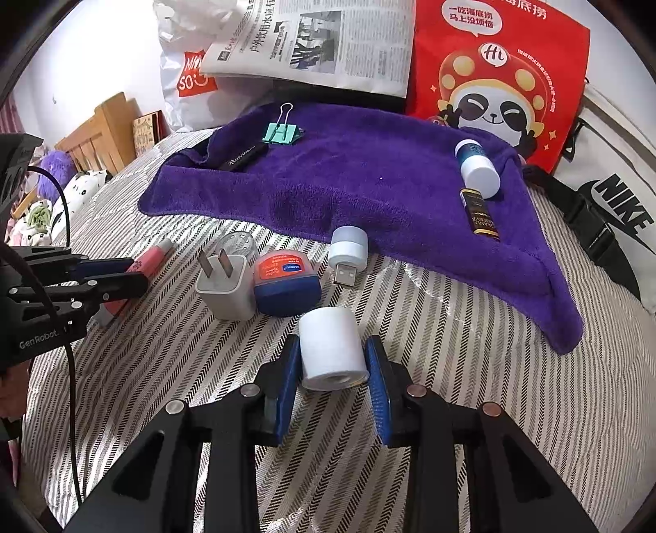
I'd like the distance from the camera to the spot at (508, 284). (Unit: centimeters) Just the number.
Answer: 13.0
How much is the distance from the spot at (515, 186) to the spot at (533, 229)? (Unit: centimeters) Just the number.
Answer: 7.0
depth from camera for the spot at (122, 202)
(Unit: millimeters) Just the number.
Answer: 230
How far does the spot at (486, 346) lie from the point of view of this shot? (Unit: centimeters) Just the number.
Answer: 12.4
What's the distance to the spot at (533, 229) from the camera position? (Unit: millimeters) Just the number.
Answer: 139
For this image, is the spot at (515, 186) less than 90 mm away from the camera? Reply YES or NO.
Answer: NO
